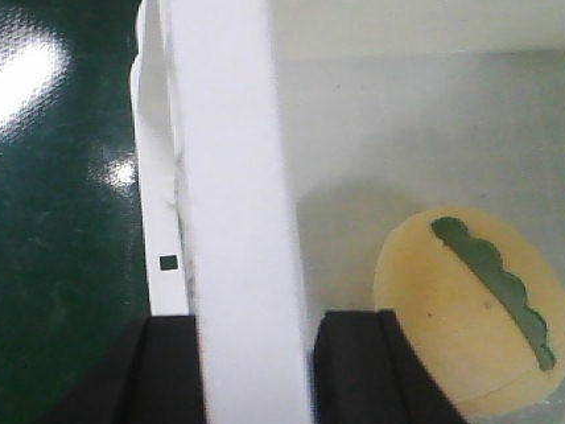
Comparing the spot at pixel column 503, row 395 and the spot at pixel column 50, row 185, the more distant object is the spot at pixel column 50, row 185.
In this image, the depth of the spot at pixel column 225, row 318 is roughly 9 cm.
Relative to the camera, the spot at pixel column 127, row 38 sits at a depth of 42 cm.
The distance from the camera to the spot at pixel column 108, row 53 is 41 cm.
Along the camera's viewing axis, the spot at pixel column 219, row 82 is 9 cm out.
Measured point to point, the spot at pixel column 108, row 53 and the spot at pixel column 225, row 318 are 36 cm apart.
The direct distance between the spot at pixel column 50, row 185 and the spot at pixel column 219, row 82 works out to 32 cm.
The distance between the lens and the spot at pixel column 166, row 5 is 9 cm.
